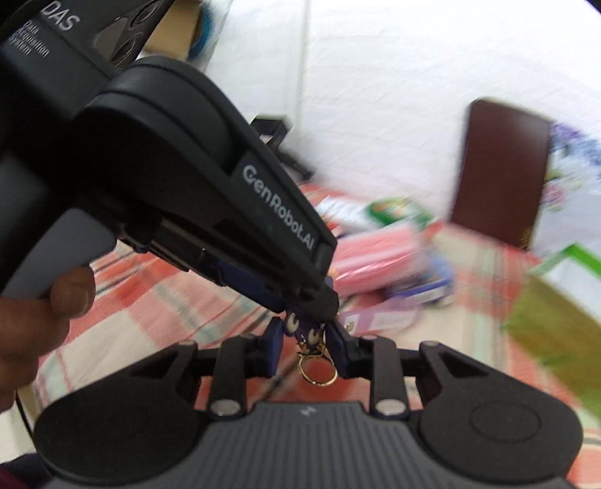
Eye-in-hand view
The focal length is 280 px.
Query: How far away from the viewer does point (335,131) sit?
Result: 54.7 centimetres
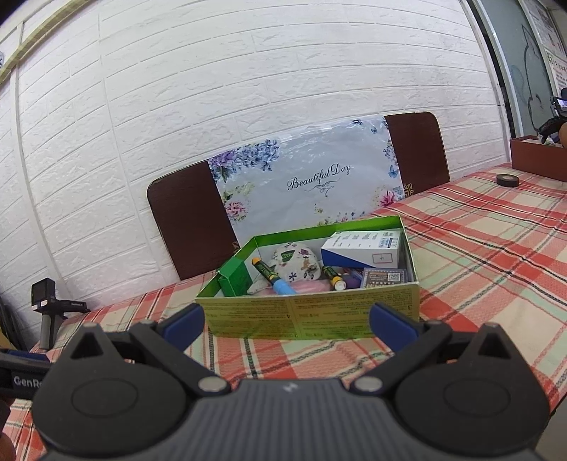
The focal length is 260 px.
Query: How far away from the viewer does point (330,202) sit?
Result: 63.6 centimetres
